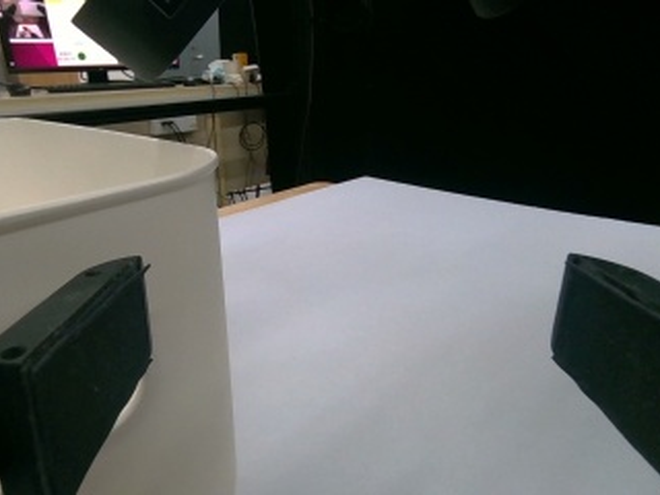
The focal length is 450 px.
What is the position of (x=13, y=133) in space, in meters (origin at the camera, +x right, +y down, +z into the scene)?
(-0.199, -0.072, 0.268)

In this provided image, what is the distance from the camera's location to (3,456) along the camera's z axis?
53mm

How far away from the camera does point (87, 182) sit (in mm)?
220

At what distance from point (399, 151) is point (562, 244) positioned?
95.5cm

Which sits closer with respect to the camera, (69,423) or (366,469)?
(69,423)

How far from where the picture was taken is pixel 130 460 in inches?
4.85

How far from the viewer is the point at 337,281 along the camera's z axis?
390mm

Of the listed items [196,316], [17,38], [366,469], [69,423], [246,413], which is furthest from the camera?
[17,38]

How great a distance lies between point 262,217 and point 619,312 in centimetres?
50.4

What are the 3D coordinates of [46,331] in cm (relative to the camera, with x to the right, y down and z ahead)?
(-3.9, 1.2, 5.9)

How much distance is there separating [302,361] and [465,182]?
1057 millimetres

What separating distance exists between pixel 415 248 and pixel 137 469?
36.8 cm

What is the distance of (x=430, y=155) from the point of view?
1302 millimetres

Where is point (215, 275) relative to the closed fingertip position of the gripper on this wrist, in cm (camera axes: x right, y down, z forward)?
(-3.8, 0.1, 2.2)

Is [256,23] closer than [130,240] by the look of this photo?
No

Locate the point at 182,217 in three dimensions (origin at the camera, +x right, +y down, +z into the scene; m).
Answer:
(-0.039, -0.008, 0.116)

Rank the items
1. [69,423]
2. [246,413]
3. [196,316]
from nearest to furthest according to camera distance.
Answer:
[69,423] → [196,316] → [246,413]

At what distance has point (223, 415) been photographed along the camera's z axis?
0.157 metres

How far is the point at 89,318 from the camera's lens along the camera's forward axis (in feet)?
0.217

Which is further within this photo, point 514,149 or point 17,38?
point 17,38

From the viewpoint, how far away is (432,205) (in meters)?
0.603

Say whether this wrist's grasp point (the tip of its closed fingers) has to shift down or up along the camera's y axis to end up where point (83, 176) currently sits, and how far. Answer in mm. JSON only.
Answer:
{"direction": "up", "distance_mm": 44}

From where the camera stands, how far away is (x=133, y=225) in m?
0.104

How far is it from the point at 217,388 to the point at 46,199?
0.187 metres

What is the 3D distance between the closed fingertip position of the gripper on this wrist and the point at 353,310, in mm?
235

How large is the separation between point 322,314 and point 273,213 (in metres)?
0.261

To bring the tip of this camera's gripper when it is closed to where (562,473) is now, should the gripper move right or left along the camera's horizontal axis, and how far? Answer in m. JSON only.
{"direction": "right", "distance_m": 0.102}
